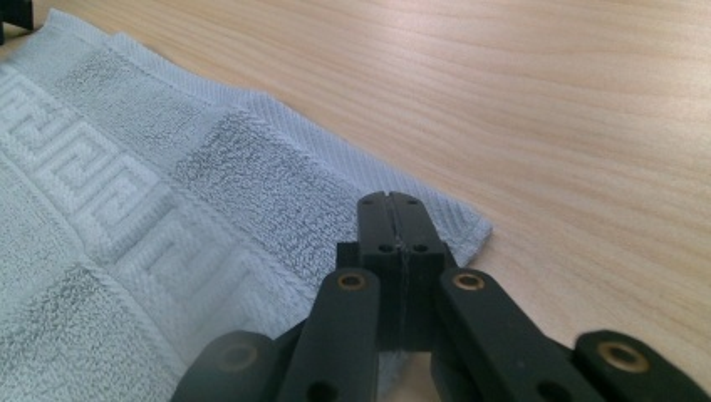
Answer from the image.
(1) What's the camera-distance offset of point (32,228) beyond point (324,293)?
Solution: Measured from the camera, point (32,228) sits behind point (324,293) by 3.7 in.
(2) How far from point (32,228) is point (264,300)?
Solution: The Euclidean distance from point (264,300) to point (32,228) measures 5.3 in.
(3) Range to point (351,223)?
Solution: The range from the camera to point (351,223) is 4.3 in.
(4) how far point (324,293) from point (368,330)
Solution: A string stretched from point (324,293) to point (368,330) would measure 0.5 in.
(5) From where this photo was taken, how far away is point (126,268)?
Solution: Relative to the camera, point (126,268) sits at a depth of 4.9 in.
